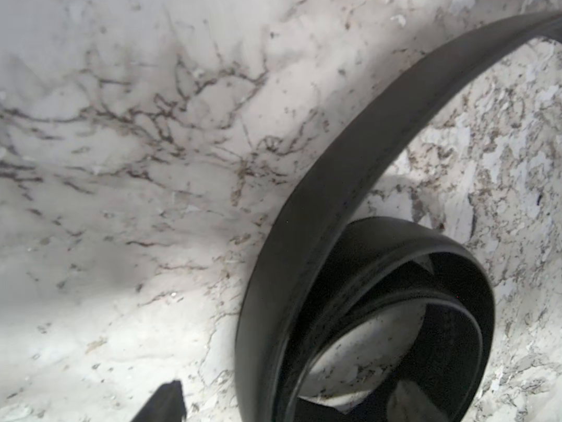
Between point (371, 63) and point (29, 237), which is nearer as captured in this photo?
point (29, 237)

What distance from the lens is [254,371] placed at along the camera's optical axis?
0.12m

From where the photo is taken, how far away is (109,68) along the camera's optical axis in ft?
0.33

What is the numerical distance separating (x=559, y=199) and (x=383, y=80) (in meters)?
0.16

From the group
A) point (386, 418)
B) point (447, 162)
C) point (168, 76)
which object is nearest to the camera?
point (386, 418)

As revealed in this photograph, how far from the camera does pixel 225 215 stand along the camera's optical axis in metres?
0.13

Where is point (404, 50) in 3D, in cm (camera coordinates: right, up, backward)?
(5.0, 6.1, -14.0)

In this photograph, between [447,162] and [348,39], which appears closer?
[348,39]

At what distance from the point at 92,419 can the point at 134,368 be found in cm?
2.3

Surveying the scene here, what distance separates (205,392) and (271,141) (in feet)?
0.33

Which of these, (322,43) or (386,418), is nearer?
(386,418)

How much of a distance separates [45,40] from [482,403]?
317 mm

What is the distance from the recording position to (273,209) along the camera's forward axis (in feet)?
0.45

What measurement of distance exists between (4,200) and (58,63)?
0.04 meters

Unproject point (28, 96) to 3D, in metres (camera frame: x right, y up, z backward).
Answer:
(-0.069, 0.029, -0.094)

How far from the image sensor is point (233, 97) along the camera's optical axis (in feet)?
0.38

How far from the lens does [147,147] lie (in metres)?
0.11

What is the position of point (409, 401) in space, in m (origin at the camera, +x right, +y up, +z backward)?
(0.030, -0.042, -0.083)

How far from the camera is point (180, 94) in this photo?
0.11 metres

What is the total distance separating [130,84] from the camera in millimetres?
103

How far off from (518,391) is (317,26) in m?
0.30

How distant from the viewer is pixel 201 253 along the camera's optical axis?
0.425 feet

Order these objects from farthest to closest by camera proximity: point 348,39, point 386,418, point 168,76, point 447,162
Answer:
point 447,162
point 348,39
point 168,76
point 386,418
